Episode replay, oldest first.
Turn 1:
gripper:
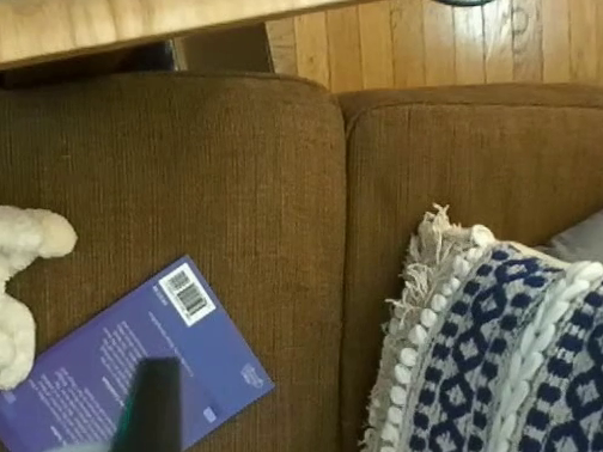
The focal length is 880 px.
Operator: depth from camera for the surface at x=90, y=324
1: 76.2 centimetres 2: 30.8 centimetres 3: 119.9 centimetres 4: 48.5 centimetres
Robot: 1: 76.2 centimetres
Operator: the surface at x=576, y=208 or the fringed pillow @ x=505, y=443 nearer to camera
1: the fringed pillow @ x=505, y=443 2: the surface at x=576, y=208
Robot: 1: the fringed pillow @ x=505, y=443
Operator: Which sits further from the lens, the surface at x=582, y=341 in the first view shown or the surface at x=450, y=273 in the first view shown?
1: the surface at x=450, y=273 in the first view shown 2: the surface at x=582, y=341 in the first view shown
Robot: 1: the surface at x=450, y=273 in the first view shown
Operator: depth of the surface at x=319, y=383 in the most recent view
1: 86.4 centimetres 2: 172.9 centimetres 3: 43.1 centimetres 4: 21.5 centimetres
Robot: 1: 86.4 centimetres
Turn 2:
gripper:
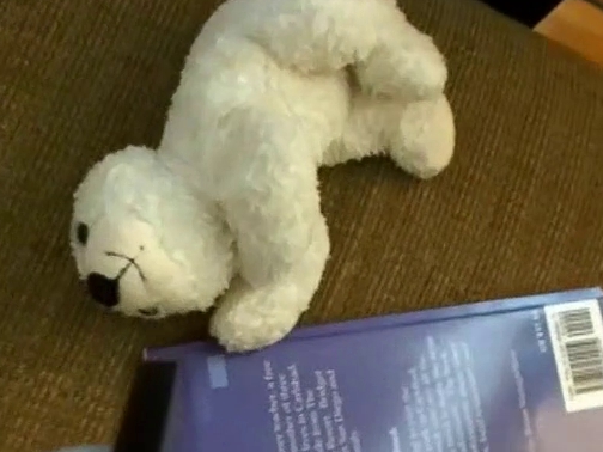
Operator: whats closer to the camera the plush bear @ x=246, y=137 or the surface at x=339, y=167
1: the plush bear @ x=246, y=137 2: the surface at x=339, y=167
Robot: 1: the plush bear @ x=246, y=137
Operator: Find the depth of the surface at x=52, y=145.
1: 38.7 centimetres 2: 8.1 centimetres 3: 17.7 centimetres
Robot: 1: 38.7 centimetres
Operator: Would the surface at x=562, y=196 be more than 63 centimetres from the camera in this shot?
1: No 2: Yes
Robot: 1: No
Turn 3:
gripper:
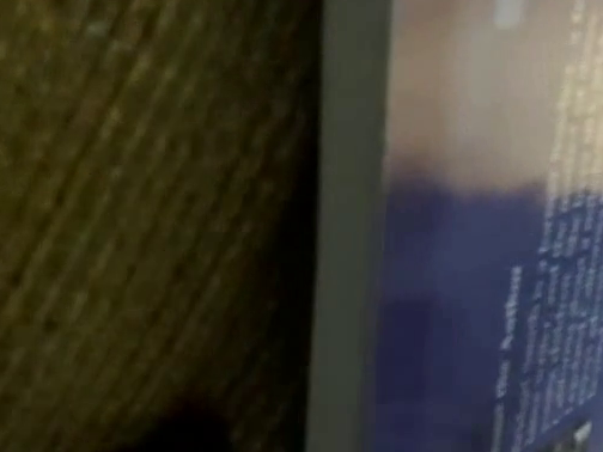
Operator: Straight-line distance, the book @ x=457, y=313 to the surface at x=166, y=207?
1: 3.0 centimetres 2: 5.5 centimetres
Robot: 2: 5.5 centimetres
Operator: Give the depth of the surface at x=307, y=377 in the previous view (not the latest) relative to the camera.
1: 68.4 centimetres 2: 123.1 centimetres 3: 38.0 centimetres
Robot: 3: 38.0 centimetres
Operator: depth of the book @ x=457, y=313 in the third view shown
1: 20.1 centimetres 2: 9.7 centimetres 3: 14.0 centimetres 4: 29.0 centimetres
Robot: 3: 14.0 centimetres
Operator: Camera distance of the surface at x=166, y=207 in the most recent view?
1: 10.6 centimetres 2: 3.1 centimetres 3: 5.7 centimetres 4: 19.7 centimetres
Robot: 1: 10.6 centimetres
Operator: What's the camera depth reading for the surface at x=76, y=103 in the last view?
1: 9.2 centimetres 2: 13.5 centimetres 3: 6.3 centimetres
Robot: 1: 9.2 centimetres
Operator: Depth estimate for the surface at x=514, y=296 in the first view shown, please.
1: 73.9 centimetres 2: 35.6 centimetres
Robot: 1: 73.9 centimetres
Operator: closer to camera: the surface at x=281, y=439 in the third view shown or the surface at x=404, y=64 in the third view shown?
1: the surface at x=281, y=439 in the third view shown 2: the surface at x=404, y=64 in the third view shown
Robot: 2: the surface at x=404, y=64 in the third view shown
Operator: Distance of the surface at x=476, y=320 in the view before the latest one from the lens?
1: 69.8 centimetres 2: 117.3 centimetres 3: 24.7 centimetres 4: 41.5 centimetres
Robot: 4: 41.5 centimetres
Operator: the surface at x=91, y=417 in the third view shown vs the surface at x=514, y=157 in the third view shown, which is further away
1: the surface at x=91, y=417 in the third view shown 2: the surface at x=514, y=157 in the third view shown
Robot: 2: the surface at x=514, y=157 in the third view shown
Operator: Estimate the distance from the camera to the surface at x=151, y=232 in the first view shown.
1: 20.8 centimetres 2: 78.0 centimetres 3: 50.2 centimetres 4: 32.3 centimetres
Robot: 2: 78.0 centimetres
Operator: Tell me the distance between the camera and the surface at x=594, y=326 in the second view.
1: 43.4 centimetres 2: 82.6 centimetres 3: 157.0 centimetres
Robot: 1: 43.4 centimetres
